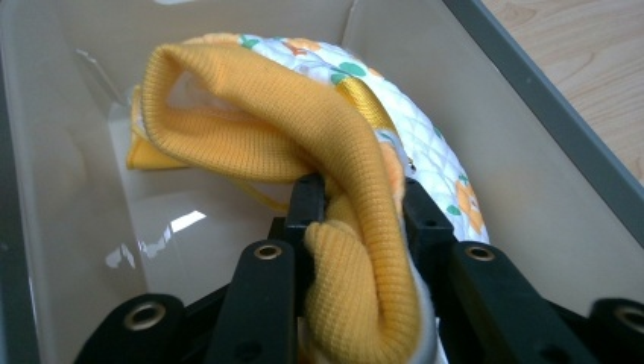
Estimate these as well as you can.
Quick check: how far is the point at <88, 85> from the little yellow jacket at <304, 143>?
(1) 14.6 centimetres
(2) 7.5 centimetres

1

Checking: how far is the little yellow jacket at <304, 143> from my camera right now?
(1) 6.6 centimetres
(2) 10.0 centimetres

2

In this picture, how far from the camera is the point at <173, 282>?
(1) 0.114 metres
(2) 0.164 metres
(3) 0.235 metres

2

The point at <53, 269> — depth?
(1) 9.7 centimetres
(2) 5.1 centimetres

1

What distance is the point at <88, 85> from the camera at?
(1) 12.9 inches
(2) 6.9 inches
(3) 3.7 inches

2

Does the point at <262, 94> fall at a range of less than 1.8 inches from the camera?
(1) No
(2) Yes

1

